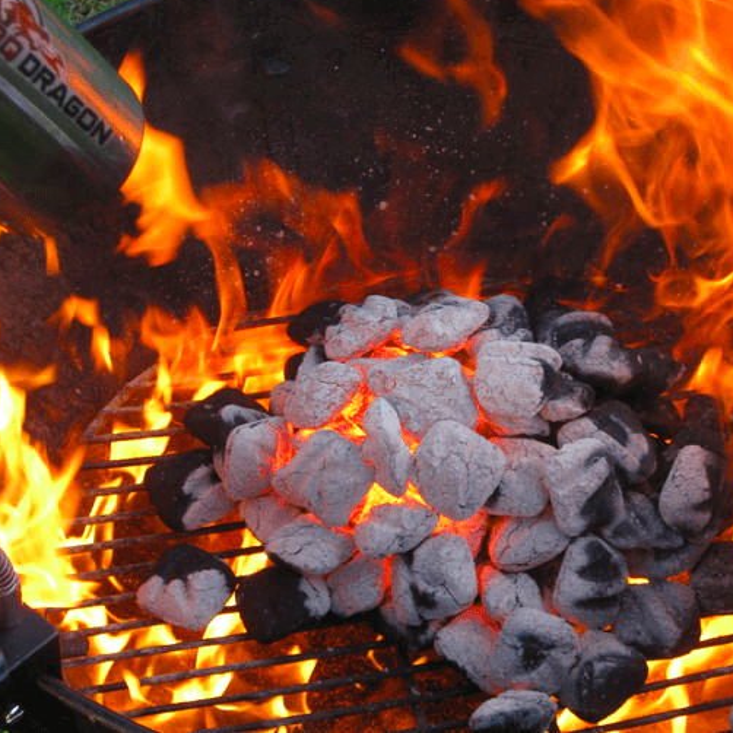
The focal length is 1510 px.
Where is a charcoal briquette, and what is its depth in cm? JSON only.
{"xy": [583, 486], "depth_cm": 80.0}
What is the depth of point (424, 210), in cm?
97.9
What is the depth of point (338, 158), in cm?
95.6
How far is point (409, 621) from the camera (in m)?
0.807
